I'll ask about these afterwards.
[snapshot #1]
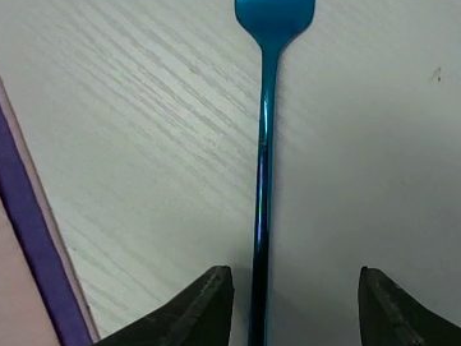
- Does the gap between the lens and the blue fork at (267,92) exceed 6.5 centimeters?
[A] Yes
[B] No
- [A]
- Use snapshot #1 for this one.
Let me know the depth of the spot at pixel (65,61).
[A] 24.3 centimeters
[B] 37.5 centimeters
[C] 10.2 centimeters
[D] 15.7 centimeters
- [D]
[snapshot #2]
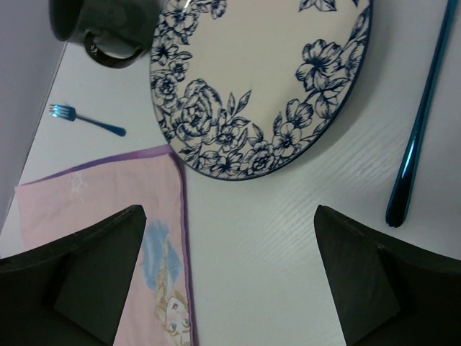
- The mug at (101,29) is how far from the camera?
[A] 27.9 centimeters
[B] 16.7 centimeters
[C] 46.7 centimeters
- [A]
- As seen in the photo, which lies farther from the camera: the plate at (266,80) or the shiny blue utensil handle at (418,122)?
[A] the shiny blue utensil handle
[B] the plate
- [B]
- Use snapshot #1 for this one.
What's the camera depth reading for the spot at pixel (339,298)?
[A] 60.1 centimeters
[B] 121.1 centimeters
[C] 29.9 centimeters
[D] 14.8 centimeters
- [D]
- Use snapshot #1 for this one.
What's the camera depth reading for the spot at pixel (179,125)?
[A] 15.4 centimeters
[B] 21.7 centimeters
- [A]
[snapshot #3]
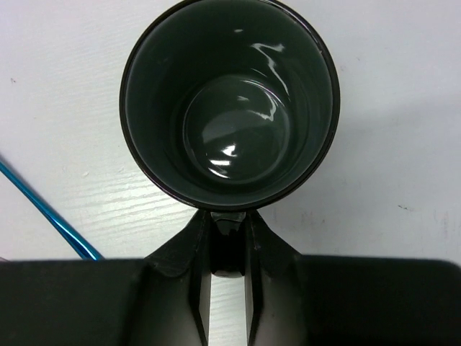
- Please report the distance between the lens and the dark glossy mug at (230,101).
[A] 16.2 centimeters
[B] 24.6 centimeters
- [A]
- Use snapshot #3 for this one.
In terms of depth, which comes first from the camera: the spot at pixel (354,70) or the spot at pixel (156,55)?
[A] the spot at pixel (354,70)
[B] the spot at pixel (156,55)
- [B]
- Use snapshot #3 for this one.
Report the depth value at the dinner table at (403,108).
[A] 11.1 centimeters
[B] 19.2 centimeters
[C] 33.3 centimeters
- [B]
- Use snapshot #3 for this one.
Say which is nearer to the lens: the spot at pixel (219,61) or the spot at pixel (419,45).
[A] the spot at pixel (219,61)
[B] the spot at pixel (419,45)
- [A]
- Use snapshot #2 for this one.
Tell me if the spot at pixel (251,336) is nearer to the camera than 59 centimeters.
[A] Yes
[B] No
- [A]
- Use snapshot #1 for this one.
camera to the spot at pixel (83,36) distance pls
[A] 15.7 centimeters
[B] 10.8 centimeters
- [A]
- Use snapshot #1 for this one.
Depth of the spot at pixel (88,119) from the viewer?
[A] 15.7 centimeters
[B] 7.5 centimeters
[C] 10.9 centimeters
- [A]
